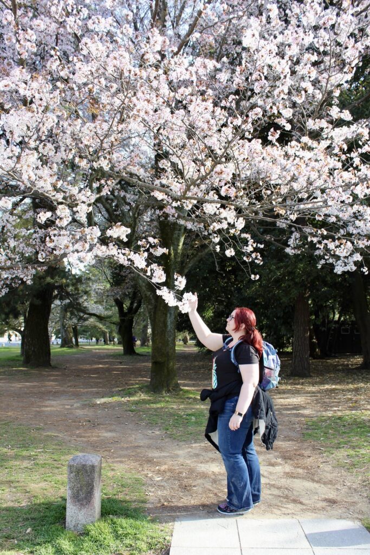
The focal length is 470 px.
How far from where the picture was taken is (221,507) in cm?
400

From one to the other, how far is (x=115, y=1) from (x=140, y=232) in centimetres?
639

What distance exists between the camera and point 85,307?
19953mm

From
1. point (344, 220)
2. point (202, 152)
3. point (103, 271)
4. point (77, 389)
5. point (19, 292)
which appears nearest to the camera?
point (202, 152)

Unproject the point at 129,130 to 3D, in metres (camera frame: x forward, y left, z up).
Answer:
(7.58, 0.90, 2.39)

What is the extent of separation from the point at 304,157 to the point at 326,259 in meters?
4.90

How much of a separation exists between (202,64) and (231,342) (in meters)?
5.63

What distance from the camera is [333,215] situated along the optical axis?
8977 millimetres

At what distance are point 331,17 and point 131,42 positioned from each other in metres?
3.67

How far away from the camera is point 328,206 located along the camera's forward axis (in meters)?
6.60

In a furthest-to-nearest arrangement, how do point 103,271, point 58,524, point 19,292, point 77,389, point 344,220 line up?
1. point 103,271
2. point 19,292
3. point 77,389
4. point 344,220
5. point 58,524

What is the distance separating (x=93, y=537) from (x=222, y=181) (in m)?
5.36

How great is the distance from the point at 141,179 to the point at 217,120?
8.04 ft

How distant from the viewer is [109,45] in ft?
23.7

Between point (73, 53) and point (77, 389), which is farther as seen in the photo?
point (77, 389)

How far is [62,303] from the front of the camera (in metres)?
20.2

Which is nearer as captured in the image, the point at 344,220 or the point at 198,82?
the point at 198,82

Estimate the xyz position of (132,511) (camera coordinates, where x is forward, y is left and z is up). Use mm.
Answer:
(4008, 446, -2010)

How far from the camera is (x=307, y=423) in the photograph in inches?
320

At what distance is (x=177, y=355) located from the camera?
27.0 metres

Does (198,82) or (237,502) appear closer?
(237,502)

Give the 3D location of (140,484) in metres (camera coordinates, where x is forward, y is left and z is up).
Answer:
(4.88, 0.47, -2.16)

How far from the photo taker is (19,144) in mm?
8391
